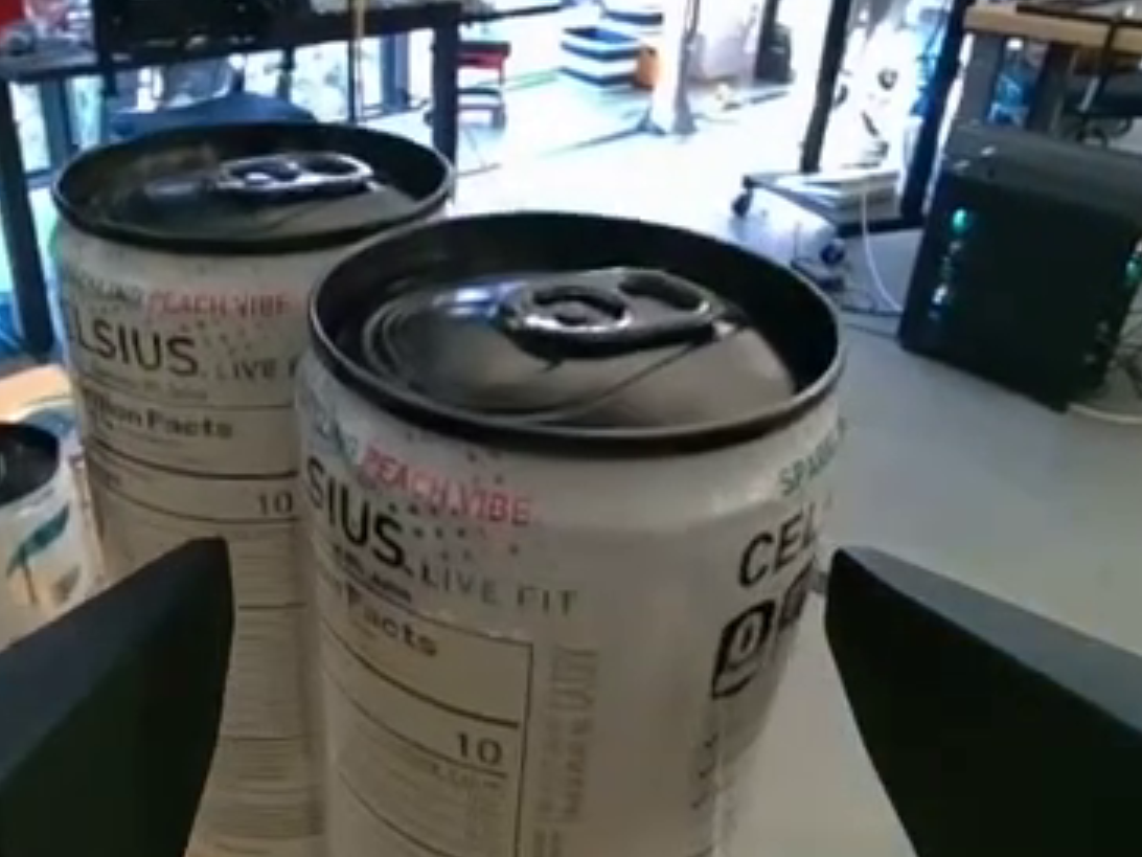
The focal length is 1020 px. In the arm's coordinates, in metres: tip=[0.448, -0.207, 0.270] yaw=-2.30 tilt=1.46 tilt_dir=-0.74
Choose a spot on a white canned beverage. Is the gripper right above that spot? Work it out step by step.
White canned beverage: pixel (575, 428)
Where the gripper would land: (558, 582)
Gap right in the picture ≈ 0.000 m
Gap up in the picture ≈ -0.007 m (measured parallel to the ground, though from here the point appears above the landing spot)
Picture right, in the arm's axes = (cos(yaw), sin(yaw)) = (cos(-2.30), sin(-2.30)) = (-0.666, -0.746)
Picture up, in the arm's axes = (-sin(yaw), cos(yaw)) = (0.746, -0.666)
Move = gap right × picture right + gap up × picture up = 0.000 × (-0.666, -0.746) + (-0.007) × (0.746, -0.666) = (-0.005, 0.005) m
Goal = tip + move = (0.448, -0.207) + (-0.005, 0.005) = (0.443, -0.202) m
Distance to move = √((-0.005)² + 0.005²) = 0.007 m
Lined up (within 0.02 m)? 0.007 < 0.02, so yes
